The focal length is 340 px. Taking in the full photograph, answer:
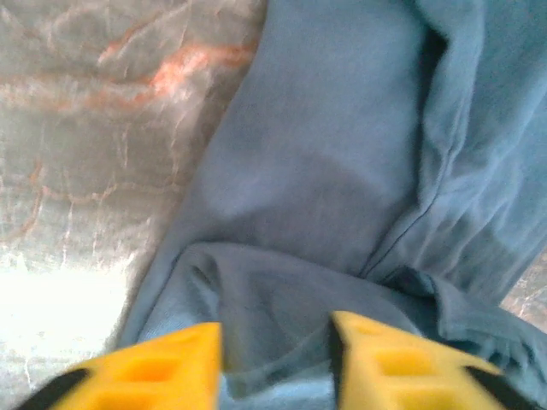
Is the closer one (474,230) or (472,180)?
(472,180)

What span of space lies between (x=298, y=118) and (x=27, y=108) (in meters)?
0.08

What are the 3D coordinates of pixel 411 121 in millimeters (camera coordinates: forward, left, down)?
(128, -55, -32)

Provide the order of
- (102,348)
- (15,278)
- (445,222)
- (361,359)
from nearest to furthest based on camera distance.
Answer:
1. (361,359)
2. (15,278)
3. (102,348)
4. (445,222)

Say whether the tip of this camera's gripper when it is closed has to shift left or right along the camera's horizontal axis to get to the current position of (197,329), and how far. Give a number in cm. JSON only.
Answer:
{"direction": "left", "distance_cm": 1.9}

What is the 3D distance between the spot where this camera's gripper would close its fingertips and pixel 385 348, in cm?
3.3

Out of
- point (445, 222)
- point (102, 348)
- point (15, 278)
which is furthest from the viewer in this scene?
point (445, 222)

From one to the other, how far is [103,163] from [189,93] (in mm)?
34

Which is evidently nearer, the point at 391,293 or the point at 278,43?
the point at 278,43

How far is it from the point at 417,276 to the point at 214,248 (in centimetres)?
8.8

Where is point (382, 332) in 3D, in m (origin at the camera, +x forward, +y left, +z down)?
(0.078, -0.026, 0.030)

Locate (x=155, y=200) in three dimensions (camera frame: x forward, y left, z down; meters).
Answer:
(0.112, 0.038, -0.002)

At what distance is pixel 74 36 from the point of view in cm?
8.8

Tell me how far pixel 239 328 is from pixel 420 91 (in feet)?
0.34

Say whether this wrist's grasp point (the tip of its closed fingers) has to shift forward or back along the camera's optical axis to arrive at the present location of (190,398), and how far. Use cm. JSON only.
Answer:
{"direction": "back", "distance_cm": 2.7}

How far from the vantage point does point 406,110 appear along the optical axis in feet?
0.41

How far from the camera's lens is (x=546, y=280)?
0.838 feet

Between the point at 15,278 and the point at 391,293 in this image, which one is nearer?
the point at 15,278

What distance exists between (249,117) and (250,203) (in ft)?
0.10

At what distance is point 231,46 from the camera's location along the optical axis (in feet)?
0.34

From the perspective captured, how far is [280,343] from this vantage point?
0.345 feet

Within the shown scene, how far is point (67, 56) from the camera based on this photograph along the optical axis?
0.09 metres

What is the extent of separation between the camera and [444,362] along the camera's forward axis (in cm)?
6.4

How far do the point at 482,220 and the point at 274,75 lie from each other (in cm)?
12.3

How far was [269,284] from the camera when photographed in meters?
0.12

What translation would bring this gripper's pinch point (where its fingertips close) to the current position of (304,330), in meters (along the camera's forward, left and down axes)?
(0.014, -0.010, 0.006)

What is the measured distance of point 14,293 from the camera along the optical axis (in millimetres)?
105
